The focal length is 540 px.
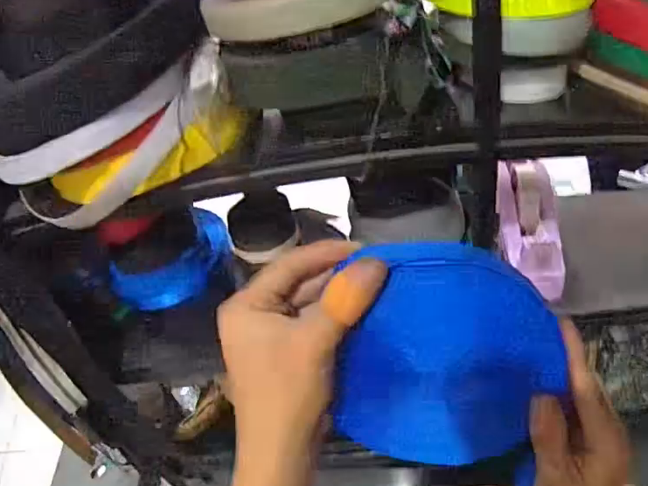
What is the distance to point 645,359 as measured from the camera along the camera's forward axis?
27.84 inches

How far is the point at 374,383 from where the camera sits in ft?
0.933

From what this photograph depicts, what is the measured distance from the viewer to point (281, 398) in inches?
10.13

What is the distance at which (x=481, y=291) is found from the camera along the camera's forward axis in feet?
0.887

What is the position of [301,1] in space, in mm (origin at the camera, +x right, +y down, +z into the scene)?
(-22, -187, 386)

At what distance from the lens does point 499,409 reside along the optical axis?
0.902 ft

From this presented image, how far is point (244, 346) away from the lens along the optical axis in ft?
0.899

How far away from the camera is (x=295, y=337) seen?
0.851ft

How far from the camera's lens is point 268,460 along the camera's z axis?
0.257m

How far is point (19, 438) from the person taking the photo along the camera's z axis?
1.852m
